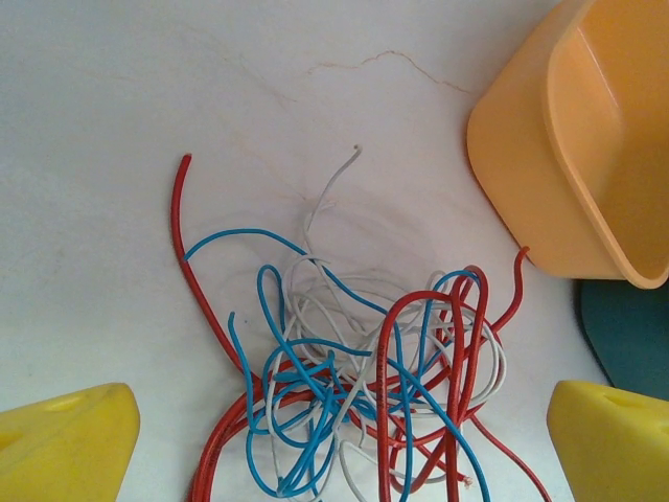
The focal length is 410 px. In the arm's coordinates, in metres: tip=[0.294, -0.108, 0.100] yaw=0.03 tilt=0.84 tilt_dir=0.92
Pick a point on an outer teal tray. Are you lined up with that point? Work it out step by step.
Outer teal tray: pixel (623, 318)
Going straight down, the gripper lands at: (218, 370)
Gap right in the image ≈ 0.261 m
Gap up in the image ≈ 0.018 m
Image right, in the arm's axes = (cos(yaw), sin(yaw)) = (cos(0.03), sin(0.03)) = (1.000, 0.030)
Image up, in the arm's axes = (-sin(yaw), cos(yaw)) = (-0.030, 1.000)
Move = gap right * image right + gap up * image up = 0.261 * (1.000, 0.030) + 0.018 * (-0.030, 1.000) = (0.260, 0.026) m
New position = tip + move = (0.294, -0.108) + (0.260, 0.026) = (0.554, -0.082) m
Distance to move = sqrt(0.260^2 + 0.026^2) = 0.261 m
Lined up (within 0.02 m)? 0.261 >= 0.02, so no
